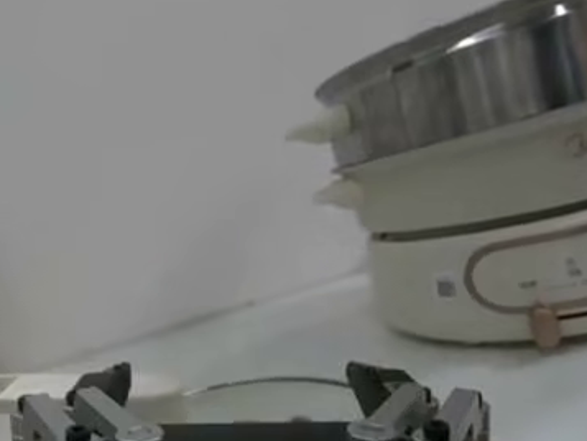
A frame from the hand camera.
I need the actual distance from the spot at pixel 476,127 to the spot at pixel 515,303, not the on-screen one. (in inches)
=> 4.6
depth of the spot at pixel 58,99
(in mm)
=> 692
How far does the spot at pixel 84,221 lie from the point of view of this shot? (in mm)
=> 709
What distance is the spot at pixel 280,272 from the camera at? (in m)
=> 0.769
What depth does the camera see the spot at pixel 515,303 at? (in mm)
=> 374
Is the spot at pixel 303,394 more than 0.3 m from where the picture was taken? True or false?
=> true
